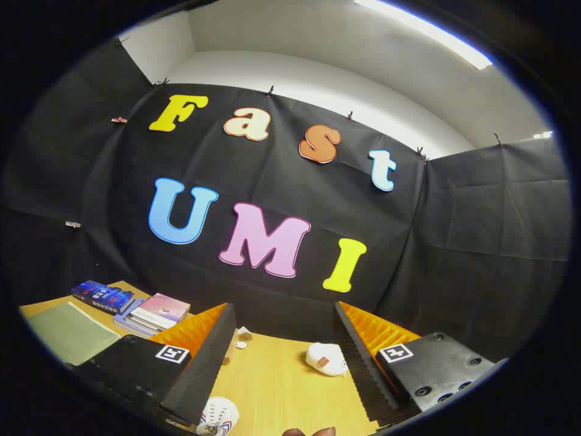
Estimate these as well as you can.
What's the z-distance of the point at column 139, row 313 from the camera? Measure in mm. 450
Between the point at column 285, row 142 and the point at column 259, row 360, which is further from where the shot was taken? point at column 285, row 142
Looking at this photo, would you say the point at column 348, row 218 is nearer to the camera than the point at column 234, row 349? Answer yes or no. no
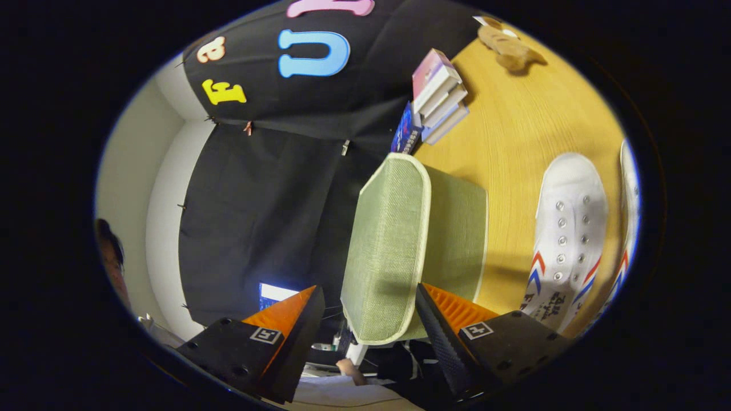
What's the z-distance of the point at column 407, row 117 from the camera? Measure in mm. 517
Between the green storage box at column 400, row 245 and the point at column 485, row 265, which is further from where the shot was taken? point at column 485, row 265
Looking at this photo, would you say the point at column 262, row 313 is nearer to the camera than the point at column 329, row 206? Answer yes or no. yes
